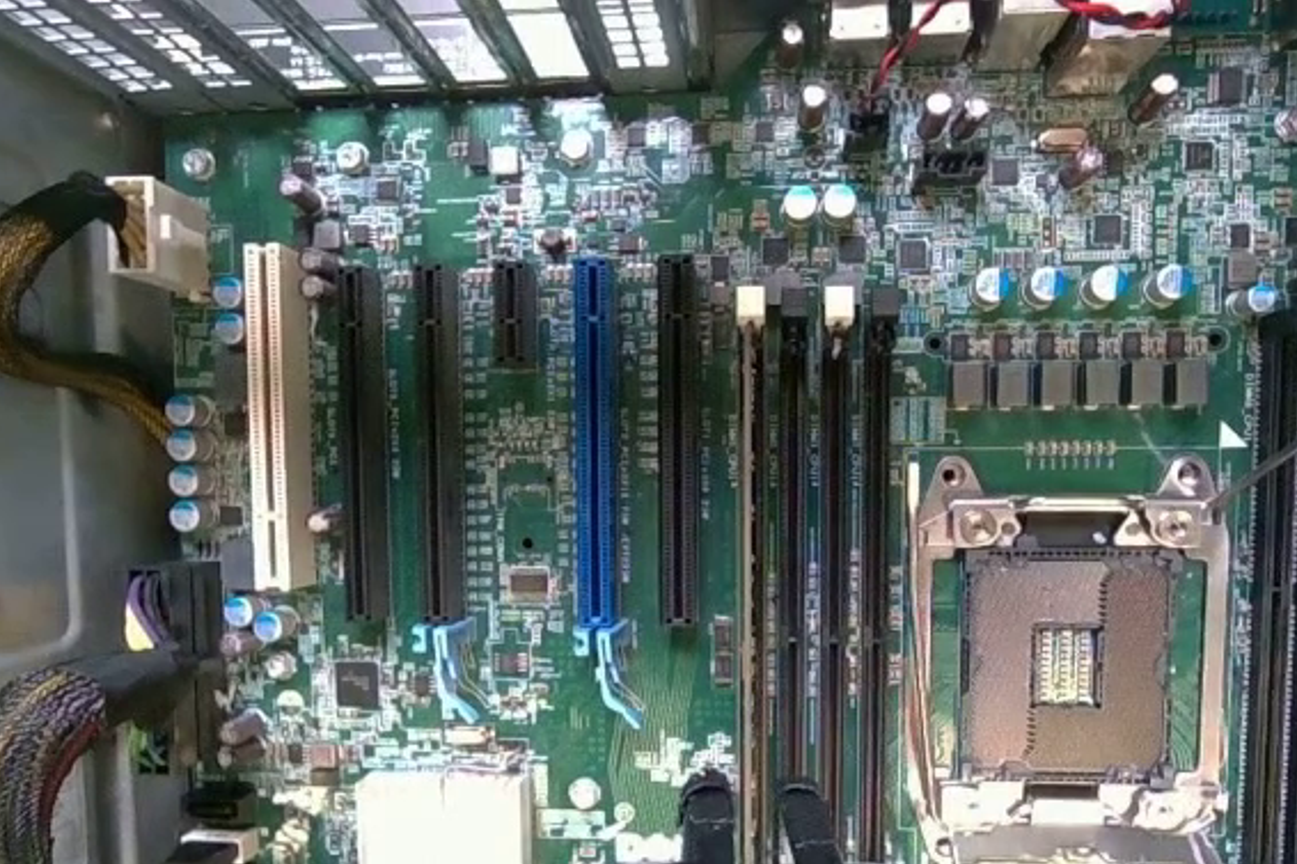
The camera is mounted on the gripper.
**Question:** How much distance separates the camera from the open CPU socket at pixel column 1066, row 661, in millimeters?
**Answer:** It's 222 millimeters away.

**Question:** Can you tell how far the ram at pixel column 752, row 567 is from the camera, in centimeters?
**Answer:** That's 22.5 centimeters.

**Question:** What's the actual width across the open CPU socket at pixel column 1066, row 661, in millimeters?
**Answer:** 73 millimeters wide.

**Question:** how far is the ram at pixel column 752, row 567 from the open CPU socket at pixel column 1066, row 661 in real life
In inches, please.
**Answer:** My estimate is 3.2 inches.

